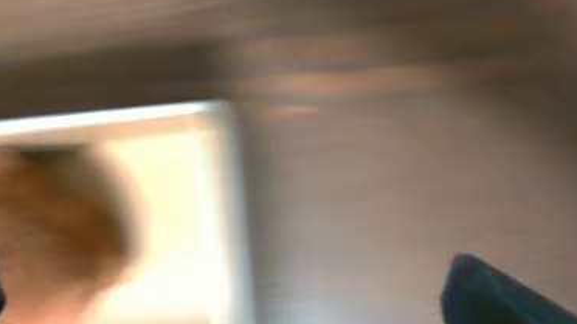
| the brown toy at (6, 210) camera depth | 9.6 in |
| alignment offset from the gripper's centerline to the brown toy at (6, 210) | 4.0 in to the left, 3.0 in down |
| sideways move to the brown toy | 4.0 in to the left |
